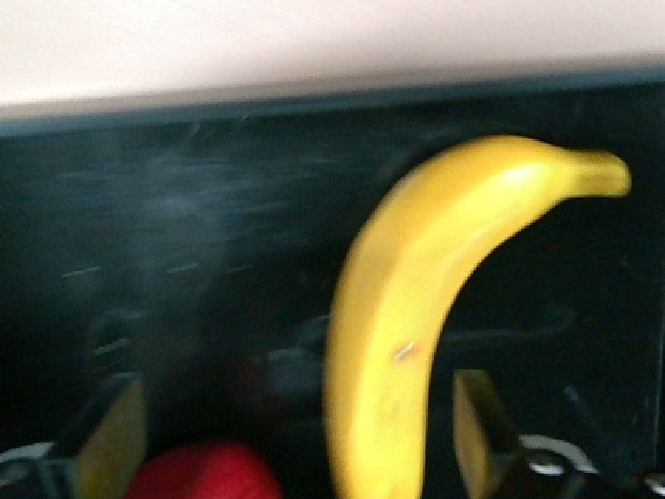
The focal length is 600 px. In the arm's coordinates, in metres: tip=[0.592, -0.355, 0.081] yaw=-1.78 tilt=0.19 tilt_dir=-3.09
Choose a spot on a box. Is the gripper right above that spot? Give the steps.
Box: at (149, 251)
Going straight down, the gripper lands at: (303, 261)
Error right in the picture ≈ -0.062 m
Error up in the picture ≈ 0.006 m
Picture right, in the arm's axes = (cos(yaw), sin(yaw)) = (cos(-1.78), sin(-1.78)) = (-0.208, -0.978)
Picture up, in the arm's axes = (-sin(yaw), cos(yaw)) = (0.978, -0.208)
Move = error right × picture right + error up × picture up = -0.062 × (-0.208, -0.978) + 0.006 × (0.978, -0.208) = (0.019, 0.059) m
Target = tip + move = (0.592, -0.355) + (0.019, 0.059) = (0.611, -0.296) m
Length of the move = √(0.019² + 0.059²) = 0.062 m
Lined up (within 0.02 m)? 0.062 ≥ 0.02, so no
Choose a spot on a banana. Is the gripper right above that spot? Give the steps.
Banana: at (413, 315)
Going straight down, the gripper lands at: (303, 261)
Error right in the picture ≈ 0.039 m
Error up in the picture ≈ -0.007 m
Picture right, in the arm's axes = (cos(yaw), sin(yaw)) = (cos(-1.78), sin(-1.78)) = (-0.208, -0.978)
Picture up, in the arm's axes = (-sin(yaw), cos(yaw)) = (0.978, -0.208)
Move = error right × picture right + error up × picture up = 0.039 × (-0.208, -0.978) + (-0.007) × (0.978, -0.208) = (-0.015, -0.037) m
Target = tip + move = (0.592, -0.355) + (-0.015, -0.037) = (0.577, -0.392) m
Length of the move = √((-0.015)² + (-0.037)²) = 0.040 m
Lined up (within 0.02 m)? 0.040 ≥ 0.02, so no
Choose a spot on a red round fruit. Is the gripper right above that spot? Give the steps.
Red round fruit: at (200, 492)
Going straight down, the gripper lands at: (303, 261)
Error right in the picture ≈ -0.042 m
Error up in the picture ≈ -0.077 m
Picture right, in the arm's axes = (cos(yaw), sin(yaw)) = (cos(-1.78), sin(-1.78)) = (-0.208, -0.978)
Picture up, in the arm's axes = (-sin(yaw), cos(yaw)) = (0.978, -0.208)
Move = error right × picture right + error up × picture up = -0.042 × (-0.208, -0.978) + (-0.077) × (0.978, -0.208) = (-0.067, 0.057) m
Target = tip + move = (0.592, -0.355) + (-0.067, 0.057) = (0.525, -0.298) m
Length of the move = √((-0.067)² + 0.057²) = 0.088 m
Lined up (within 0.02 m)? 0.088 ≥ 0.02, so no
